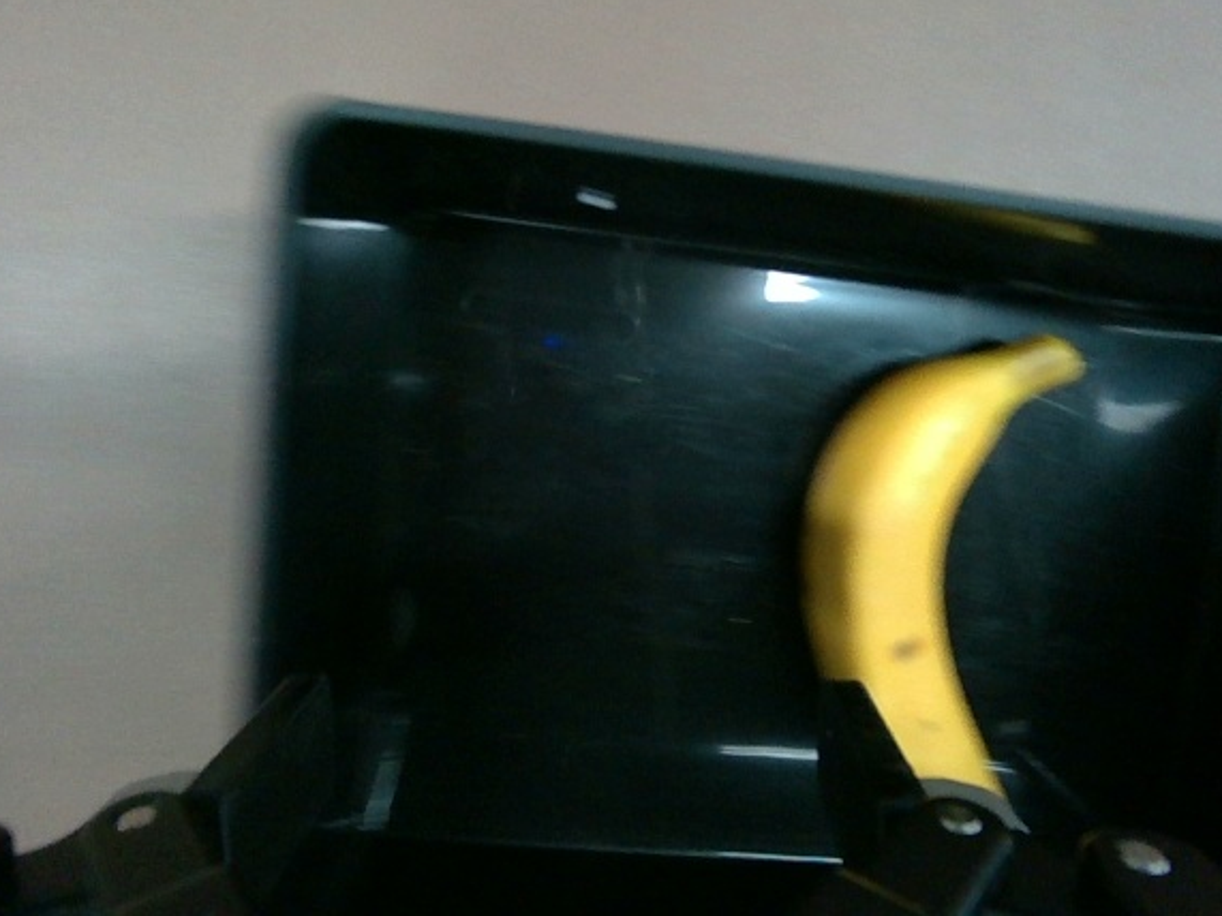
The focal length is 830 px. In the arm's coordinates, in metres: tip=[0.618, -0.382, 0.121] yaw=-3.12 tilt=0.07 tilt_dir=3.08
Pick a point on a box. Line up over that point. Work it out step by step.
Box: pixel (302, 426)
Spot straight below the gripper: (572, 556)
Offset right in the picture ≈ -0.063 m
Offset up in the picture ≈ 0.056 m
Picture right, in the arm's axes = (cos(yaw), sin(yaw)) = (cos(-3.12), sin(-3.12)) = (-1.000, -0.022)
Picture up, in the arm's axes = (-sin(yaw), cos(yaw)) = (0.022, -1.000)
Move = offset right × picture right + offset up × picture up = -0.063 × (-1.000, -0.022) + 0.056 × (0.022, -1.000) = (0.064, -0.055) m
Target = tip + move = (0.618, -0.382) + (0.064, -0.055) = (0.682, -0.437) m
Length of the move = √(0.064² + (-0.055)²) = 0.084 m
Lined up to begin with (within 0.02 m)? 0.084 ≥ 0.02, so no
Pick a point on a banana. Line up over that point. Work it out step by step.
Banana: pixel (899, 531)
Spot straight below the gripper: (572, 556)
Offset right in the picture ≈ 0.101 m
Offset up in the picture ≈ 0.015 m
Picture right, in the arm's axes = (cos(yaw), sin(yaw)) = (cos(-3.12), sin(-3.12)) = (-1.000, -0.022)
Picture up, in the arm's axes = (-sin(yaw), cos(yaw)) = (0.022, -1.000)
Move = offset right × picture right + offset up × picture up = 0.101 × (-1.000, -0.022) + 0.015 × (0.022, -1.000) = (-0.101, -0.017) m
Target = tip + move = (0.618, -0.382) + (-0.101, -0.017) = (0.517, -0.399) m
Length of the move = √((-0.101)² + (-0.017)²) = 0.102 m
Lined up to begin with (within 0.02 m)? 0.102 ≥ 0.02, so no
